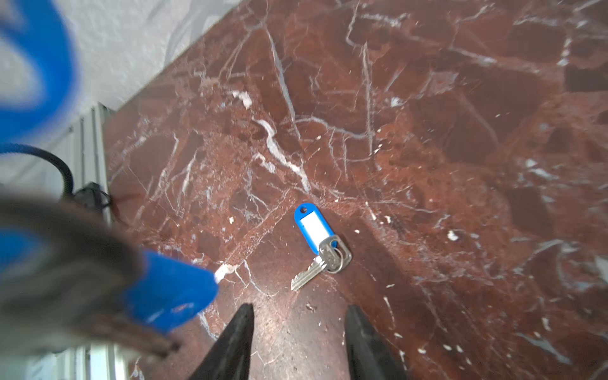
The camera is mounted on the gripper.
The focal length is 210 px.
Would the key near x=305, y=276 have to move rightward in the image to sit directly above or below the marble near x=423, y=116? Yes
If the key near x=305, y=276 is struck on the side facing toward the marble near x=423, y=116, which way does it get knocked from the camera's view, right or left? Left
Calling sorted(objects, key=lambda o: o.y) on pixel coordinates with y pointing down, which is first, the blue tag near x=313, y=226 or the marble near x=423, y=116? The marble
Ranking the objects by how close they appear to the image's bottom edge, closest first, does the key near x=305, y=276 rank above the marble near x=423, y=116? Yes
